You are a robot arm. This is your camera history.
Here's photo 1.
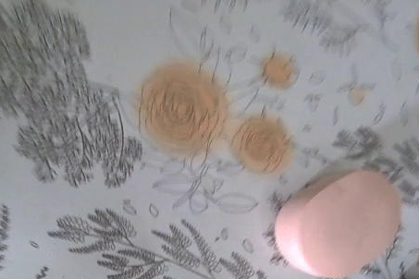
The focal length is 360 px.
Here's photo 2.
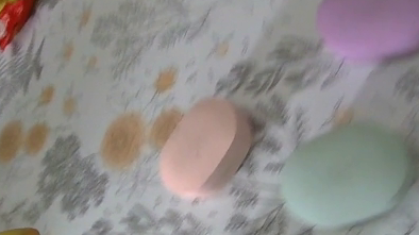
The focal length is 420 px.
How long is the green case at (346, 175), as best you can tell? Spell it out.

six centimetres

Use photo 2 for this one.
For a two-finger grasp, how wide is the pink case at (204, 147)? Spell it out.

four centimetres

